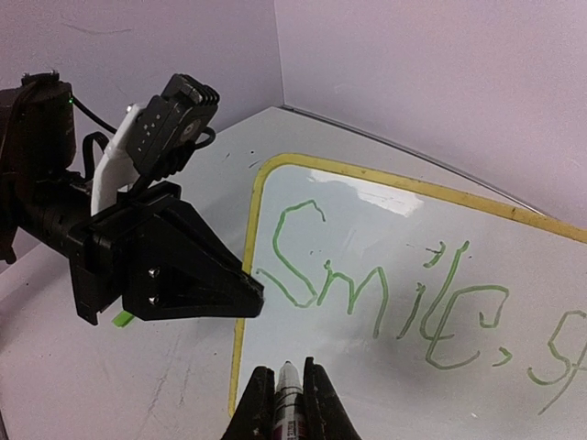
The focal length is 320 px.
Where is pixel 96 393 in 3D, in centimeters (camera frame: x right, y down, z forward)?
(-19.6, 17.8, 25.1)

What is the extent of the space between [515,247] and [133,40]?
555 millimetres

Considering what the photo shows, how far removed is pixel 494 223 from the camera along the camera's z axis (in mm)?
117

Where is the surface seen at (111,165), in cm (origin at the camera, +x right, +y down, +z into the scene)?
(-9.5, -3.0, 15.2)

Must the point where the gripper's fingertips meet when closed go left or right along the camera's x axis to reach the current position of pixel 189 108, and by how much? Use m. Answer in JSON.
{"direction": "left", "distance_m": 0.048}

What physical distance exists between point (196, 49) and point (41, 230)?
1.516ft

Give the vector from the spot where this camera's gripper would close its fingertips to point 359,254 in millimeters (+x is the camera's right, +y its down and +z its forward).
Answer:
(32, -35, 54)

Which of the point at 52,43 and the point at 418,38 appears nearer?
the point at 52,43

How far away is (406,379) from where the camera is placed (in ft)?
0.48

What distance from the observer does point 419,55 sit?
430mm

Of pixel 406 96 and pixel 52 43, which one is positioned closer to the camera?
pixel 52 43

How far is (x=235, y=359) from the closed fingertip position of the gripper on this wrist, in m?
0.12

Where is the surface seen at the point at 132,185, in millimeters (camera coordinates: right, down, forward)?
(-93, -21, 174)

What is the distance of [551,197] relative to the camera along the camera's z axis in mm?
378

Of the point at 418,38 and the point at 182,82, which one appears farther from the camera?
the point at 418,38

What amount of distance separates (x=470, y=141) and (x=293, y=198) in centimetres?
43.3

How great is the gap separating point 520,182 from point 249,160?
0.46m

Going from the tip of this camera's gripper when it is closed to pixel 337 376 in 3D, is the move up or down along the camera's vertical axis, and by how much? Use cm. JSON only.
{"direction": "down", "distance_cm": 3.7}

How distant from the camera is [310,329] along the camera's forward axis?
0.17 metres

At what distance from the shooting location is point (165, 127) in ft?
0.46

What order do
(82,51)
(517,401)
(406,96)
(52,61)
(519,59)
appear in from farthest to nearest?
(406,96) > (82,51) > (52,61) > (519,59) > (517,401)

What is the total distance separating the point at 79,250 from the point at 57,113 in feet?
0.30

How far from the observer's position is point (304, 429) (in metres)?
0.07

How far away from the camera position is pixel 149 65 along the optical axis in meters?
0.46

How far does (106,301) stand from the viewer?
15.8 centimetres

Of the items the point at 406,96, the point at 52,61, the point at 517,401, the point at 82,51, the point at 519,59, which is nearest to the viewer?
the point at 517,401

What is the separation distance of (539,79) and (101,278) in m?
0.53
